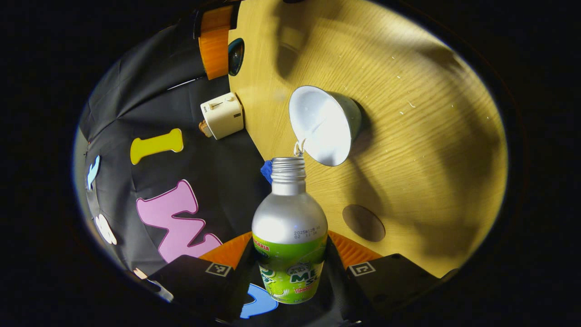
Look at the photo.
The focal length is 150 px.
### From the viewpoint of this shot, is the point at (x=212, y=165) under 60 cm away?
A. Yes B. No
A

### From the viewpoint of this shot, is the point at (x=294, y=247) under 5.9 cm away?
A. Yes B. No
B

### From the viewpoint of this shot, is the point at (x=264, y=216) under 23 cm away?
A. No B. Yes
B

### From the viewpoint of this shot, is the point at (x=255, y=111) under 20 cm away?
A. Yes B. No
B

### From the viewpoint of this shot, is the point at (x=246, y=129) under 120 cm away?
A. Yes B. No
A

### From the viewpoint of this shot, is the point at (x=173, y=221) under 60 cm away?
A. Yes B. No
A

